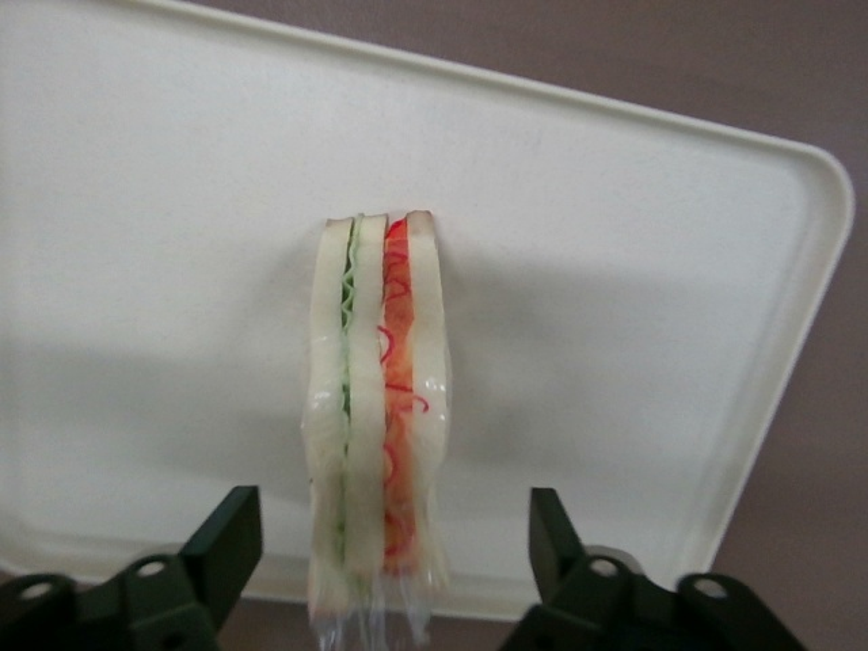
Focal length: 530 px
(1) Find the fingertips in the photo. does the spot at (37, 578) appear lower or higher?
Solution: lower
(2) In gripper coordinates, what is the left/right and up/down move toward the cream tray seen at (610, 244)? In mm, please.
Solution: 93 mm right, 79 mm up
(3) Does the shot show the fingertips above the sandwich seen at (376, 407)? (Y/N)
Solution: N
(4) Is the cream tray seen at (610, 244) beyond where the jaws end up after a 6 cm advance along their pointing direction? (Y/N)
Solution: Y
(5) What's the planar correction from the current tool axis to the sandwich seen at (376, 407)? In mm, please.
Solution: 8 mm left, 25 mm up
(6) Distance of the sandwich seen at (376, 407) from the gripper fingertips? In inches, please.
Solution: around 1.2 in
